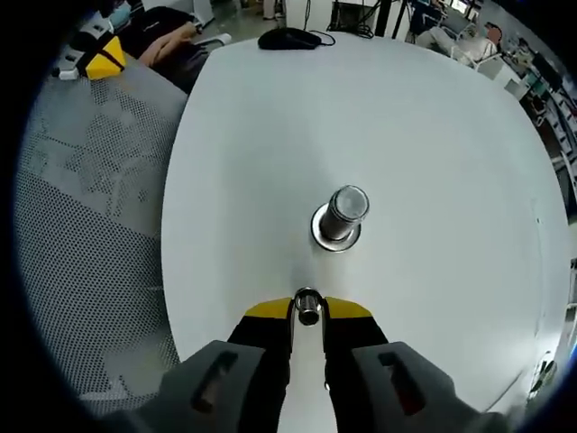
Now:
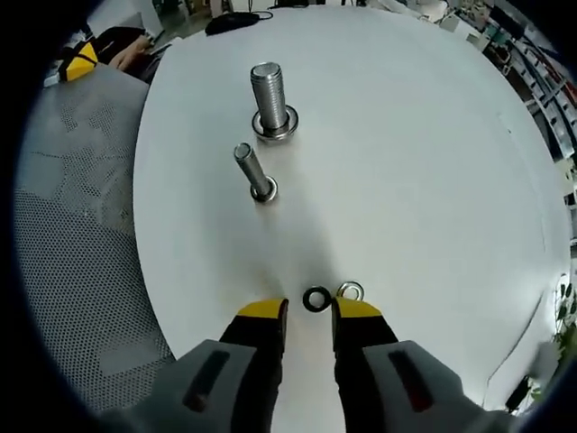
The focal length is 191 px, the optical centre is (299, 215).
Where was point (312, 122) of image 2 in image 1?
[368, 222]
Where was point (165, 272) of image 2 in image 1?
[196, 333]
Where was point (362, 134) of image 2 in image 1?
[411, 244]
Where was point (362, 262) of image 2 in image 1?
hidden
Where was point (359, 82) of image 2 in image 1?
[421, 170]
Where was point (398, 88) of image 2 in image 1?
[454, 181]
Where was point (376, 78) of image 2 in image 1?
[437, 166]
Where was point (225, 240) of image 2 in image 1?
hidden
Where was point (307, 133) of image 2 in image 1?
[361, 236]
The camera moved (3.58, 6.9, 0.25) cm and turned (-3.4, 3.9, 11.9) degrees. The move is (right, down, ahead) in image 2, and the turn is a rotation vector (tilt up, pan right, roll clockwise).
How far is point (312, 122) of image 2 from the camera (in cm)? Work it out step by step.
Match in image 1: (368, 222)
Lens distortion: too large to triangulate
Estimated depth ≈ 15.6 cm
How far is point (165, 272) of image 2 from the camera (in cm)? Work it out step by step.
Match in image 1: (196, 333)
Lens distortion: too large to triangulate
Estimated depth ≈ 12.9 cm
